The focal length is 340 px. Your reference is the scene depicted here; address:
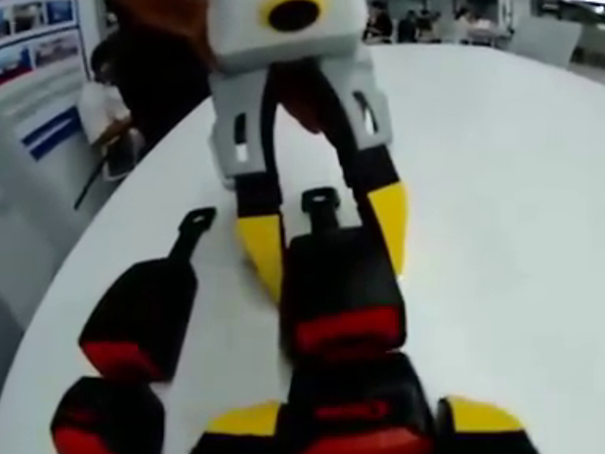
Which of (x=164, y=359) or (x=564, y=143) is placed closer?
(x=164, y=359)

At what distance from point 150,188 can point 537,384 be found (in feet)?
1.243

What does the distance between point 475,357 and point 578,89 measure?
847 mm

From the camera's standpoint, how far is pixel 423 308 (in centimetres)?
15.6

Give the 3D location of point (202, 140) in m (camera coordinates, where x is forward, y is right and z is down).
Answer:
(0.448, -0.143, -0.122)

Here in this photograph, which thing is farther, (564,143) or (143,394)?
(564,143)

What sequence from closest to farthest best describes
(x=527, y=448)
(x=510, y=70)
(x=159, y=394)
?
(x=527, y=448) < (x=159, y=394) < (x=510, y=70)

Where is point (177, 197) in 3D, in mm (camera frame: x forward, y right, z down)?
(309, -122, -30)

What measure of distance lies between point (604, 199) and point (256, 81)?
0.294 m

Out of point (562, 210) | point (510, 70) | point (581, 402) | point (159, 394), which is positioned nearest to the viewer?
point (581, 402)

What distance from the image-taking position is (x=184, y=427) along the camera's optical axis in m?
0.123

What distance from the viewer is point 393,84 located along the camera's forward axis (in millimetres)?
568

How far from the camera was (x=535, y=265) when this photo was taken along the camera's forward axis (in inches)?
6.45

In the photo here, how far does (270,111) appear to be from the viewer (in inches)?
6.80

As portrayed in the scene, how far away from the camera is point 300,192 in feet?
0.894

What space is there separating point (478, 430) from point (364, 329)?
0.202 ft

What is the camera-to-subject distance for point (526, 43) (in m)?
1.072

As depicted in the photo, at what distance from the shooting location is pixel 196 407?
0.433ft

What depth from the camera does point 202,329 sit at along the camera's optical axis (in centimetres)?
17.0

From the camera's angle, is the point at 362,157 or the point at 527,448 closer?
the point at 527,448

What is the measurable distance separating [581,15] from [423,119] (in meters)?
6.011

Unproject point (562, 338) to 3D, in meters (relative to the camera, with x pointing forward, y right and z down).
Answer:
(0.121, 0.126, 0.053)

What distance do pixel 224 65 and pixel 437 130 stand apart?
28.6cm
